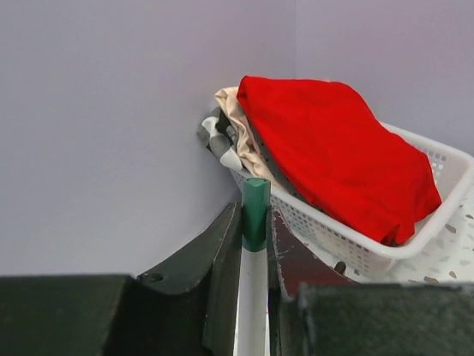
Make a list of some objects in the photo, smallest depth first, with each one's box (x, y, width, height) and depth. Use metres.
- beige cloth: [214, 87, 70, 103]; 0.479 m
- gray checkered cloth: [197, 107, 46, 64]; 0.494 m
- red cloth: [237, 76, 204, 168]; 0.511 m

